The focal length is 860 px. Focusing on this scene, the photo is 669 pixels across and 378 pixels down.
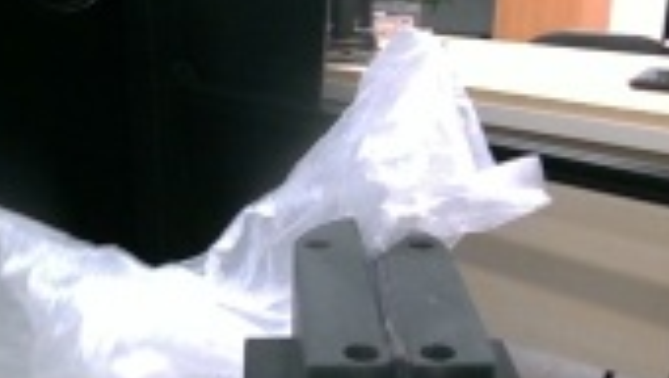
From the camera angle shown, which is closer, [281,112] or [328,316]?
[328,316]

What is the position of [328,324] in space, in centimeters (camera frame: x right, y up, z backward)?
(-0.1, -1.4, -8.7)

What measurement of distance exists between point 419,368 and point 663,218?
1492 mm

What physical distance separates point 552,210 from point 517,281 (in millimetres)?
164

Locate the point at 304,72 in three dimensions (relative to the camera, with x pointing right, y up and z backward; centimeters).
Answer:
(-5.3, 19.8, -149.1)

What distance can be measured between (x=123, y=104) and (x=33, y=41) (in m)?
0.234

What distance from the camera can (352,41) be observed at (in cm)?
214.0

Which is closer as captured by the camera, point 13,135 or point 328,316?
point 328,316

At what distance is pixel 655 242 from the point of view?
1487mm

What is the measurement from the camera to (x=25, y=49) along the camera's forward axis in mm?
1565

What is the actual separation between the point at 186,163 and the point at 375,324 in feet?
5.282

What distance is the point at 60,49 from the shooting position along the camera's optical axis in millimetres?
1624

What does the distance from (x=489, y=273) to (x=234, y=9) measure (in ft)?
2.306

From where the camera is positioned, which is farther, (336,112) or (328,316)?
(336,112)

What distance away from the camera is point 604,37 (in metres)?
2.157

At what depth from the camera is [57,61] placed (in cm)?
162.3

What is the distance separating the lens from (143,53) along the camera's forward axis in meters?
1.646

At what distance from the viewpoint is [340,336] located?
84 millimetres

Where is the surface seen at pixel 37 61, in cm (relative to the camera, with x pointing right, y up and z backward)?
(-55.8, 23.9, -158.9)

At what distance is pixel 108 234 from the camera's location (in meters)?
1.788

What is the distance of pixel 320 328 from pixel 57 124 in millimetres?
1657
